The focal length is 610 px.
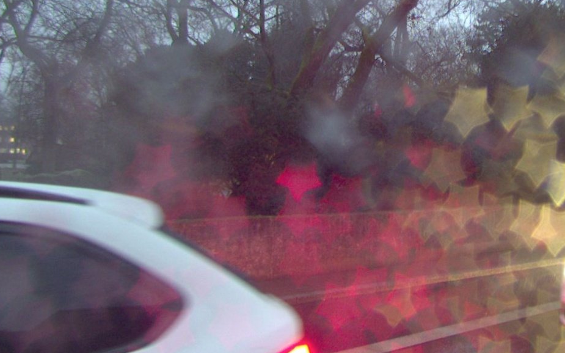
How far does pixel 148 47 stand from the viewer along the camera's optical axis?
33518 millimetres

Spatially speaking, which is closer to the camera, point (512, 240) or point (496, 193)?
point (512, 240)

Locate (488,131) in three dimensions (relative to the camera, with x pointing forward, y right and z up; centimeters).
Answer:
(1290, 456, 96)

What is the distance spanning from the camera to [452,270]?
8685 mm

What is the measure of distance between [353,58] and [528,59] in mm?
4719

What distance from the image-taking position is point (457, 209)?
9.94 meters

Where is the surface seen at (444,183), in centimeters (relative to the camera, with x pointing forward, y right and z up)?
(1154, 319, -14)

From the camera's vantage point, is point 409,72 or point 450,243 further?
point 409,72

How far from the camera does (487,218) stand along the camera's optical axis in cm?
1039

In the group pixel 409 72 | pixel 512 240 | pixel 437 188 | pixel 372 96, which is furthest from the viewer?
pixel 372 96

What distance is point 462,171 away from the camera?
11.8m

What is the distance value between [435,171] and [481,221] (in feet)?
4.58

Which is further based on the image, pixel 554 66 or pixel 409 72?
pixel 409 72

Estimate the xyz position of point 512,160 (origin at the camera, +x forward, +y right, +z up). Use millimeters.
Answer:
(13640, 5415, 355)

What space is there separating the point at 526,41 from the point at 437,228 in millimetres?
7642

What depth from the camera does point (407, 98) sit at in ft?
80.4

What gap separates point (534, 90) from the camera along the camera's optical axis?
14.9 m

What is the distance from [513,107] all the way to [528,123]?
31.5 inches

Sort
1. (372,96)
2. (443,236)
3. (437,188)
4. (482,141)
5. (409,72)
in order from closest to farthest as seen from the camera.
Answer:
(443,236), (437,188), (482,141), (409,72), (372,96)

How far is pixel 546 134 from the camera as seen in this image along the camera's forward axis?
551 inches

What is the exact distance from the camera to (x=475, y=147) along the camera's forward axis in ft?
40.1

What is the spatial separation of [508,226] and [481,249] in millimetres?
857

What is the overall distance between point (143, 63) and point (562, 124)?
1005 inches
